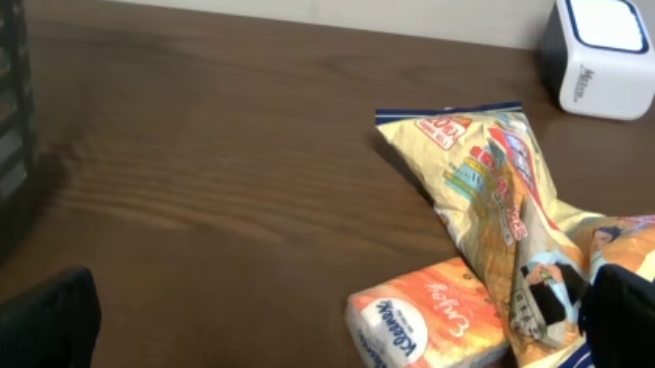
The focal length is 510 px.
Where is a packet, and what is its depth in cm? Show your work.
Location: (424, 328)
Opposite edges: (362, 355), (491, 305)
Apparent size = sqrt((491 - 362)**2 + (355 - 305)**2) = 138 px
Real size ~ 7.0 cm
Depth = focal length * real size / apparent size = 510 * 7.0 / 138 = 25.9 cm
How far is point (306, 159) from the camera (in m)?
0.388
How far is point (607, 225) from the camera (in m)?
0.282
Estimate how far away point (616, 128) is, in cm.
47.7
